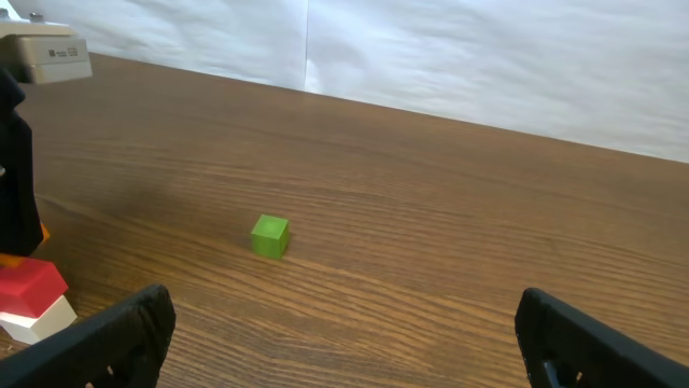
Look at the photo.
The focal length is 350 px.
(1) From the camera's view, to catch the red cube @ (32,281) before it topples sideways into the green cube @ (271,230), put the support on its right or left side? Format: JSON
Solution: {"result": "right"}
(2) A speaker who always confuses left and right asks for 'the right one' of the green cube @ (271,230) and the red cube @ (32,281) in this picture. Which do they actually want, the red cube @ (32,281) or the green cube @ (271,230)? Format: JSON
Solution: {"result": "the red cube"}
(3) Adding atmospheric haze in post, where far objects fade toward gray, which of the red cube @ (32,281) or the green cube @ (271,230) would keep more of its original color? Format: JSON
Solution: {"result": "the red cube"}
